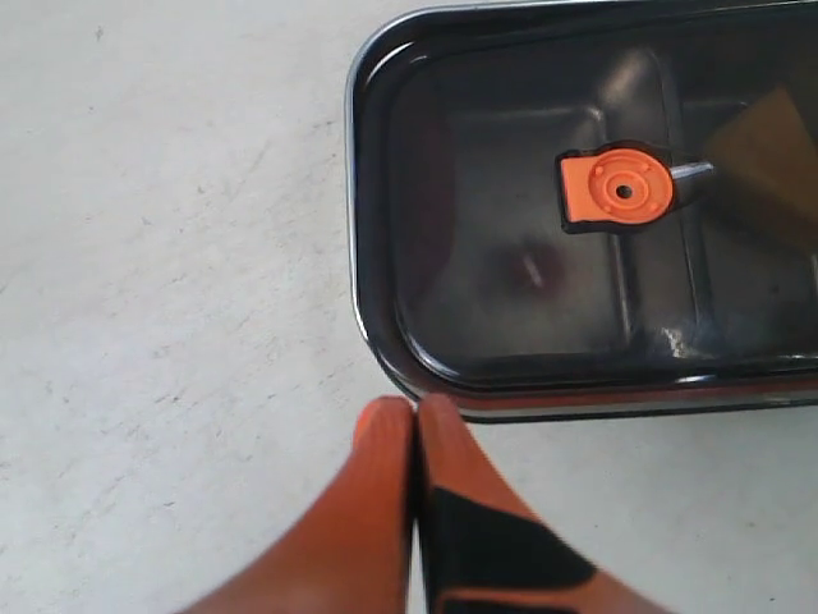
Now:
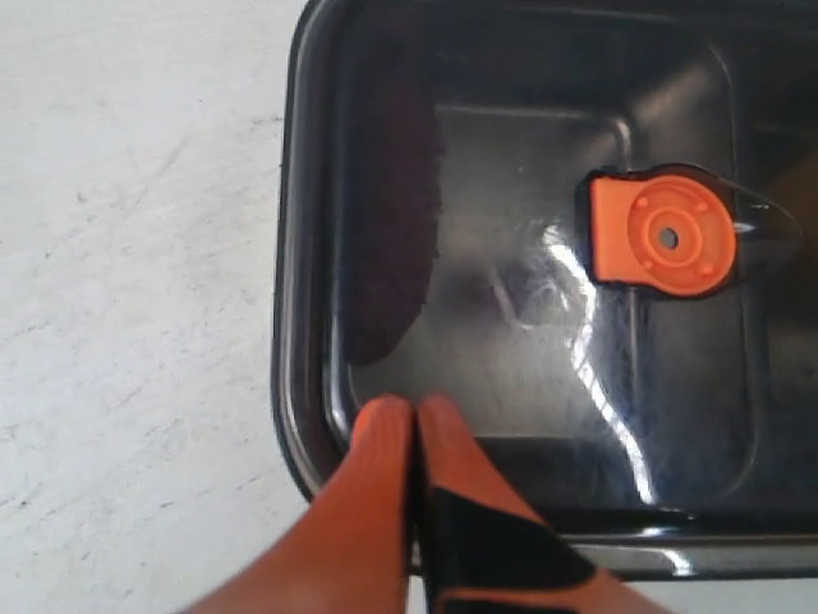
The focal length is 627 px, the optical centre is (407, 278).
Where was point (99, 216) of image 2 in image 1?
[213, 201]
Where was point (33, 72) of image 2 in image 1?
[164, 108]
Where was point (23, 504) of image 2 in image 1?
[175, 399]
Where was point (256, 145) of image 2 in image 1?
[316, 142]
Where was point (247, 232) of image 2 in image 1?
[314, 203]
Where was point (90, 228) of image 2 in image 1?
[208, 210]
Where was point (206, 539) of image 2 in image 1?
[300, 419]
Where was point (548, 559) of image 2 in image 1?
on the gripper
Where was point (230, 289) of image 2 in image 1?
[305, 244]
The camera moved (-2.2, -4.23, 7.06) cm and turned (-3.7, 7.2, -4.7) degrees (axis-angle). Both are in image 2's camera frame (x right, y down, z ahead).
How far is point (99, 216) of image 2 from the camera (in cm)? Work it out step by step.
In image 1: (213, 201)
Lens distortion: small
Without the rotation = (213, 201) rotated by (3.7, -7.2, 4.7) degrees = (129, 135)
Shift in y = 135 − 216 = -81 px
Pixels from centre = 135 − 278 = -143 px
Depth = (focal length × move down − pixels from centre × move ahead) ÷ shift = (627 × (-4.23) − (-143) × 7.06) ÷ (-81) = (-2652.21 − (-1009.58)) ÷ (-81) = -1642.63 ÷ (-81) = 20.3 cm
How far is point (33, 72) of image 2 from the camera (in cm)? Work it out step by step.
In image 1: (164, 108)
Lens distortion: small
Without the rotation = (164, 108) rotated by (3.7, -7.2, 4.7) degrees = (80, 28)
Shift in x = 80 − 33 = 47 px
Pixels from centre = 80 − 407 = -327 px
Depth = (focal length × move right − pixels from centre × move ahead) ÷ shift = (627 × (-2.2) − (-327) × 7.06) ÷ 47 = (-1379.4 − (-2308.62)) ÷ 47 = 929.22 ÷ 47 = 19.8 cm
